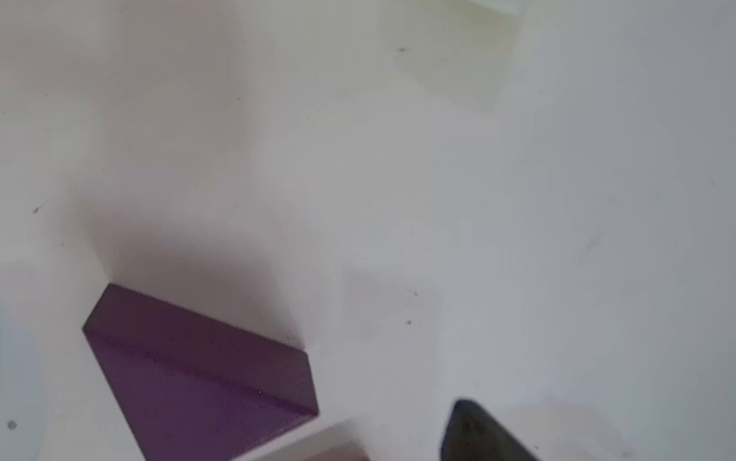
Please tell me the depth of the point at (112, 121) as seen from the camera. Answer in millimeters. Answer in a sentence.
The point at (112, 121) sits 145 mm from the camera.
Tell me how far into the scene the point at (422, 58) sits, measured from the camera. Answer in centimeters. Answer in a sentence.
Along the camera's viewing axis, the point at (422, 58) is 15.9 cm out.
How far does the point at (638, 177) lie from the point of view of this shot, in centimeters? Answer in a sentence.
Measured from the camera, the point at (638, 177) is 17.8 cm away.
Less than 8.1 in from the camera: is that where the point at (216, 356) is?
yes
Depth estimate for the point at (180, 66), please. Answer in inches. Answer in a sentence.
Relative to the camera, the point at (180, 66) sits at a depth of 5.7 in.
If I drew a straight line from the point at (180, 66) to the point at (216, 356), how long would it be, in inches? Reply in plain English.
Straight-line distance, the point at (180, 66) to the point at (216, 356): 2.8 in.
